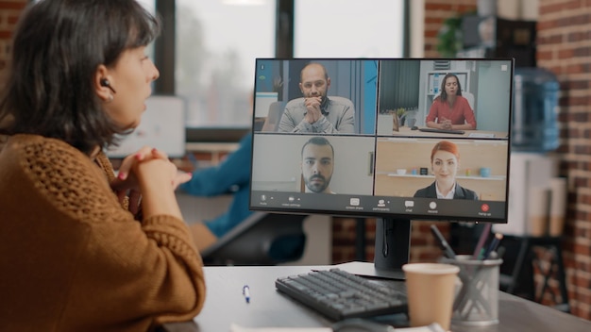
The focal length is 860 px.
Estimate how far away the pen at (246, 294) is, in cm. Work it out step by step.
Edges: (245, 284), (247, 303)
Physical size across the line of sight ≈ 3.3 cm
Apparent size = √((247 − 245)² + (303 − 284)²) = 19 px
Distance = focal length × physical size / apparent size = 860 × 3.3 / 19 = 149.4 cm
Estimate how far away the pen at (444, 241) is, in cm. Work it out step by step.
Edges: (430, 224), (453, 259)
Physical size across the line of sight ≈ 6.7 cm
Apparent size = √((453 − 430)² + (259 − 224)²) = 42 px
Distance = focal length × physical size / apparent size = 860 × 6.7 / 42 = 137.2 cm
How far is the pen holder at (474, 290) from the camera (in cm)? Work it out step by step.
Edges: (470, 255), (470, 325)
Physical size across the line of sight ≈ 10.6 cm
Apparent size = 325 − 255 = 70 px
Distance = focal length × physical size / apparent size = 860 × 10.6 / 70 = 130.2 cm
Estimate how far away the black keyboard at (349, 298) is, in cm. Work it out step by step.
Edges: (275, 281), (407, 311)
Physical size across the line of sight ≈ 21.9 cm
Apparent size = √((407 − 275)² + (311 − 281)²) = 135 px
Distance = focal length × physical size / apparent size = 860 × 21.9 / 135 = 139.5 cm
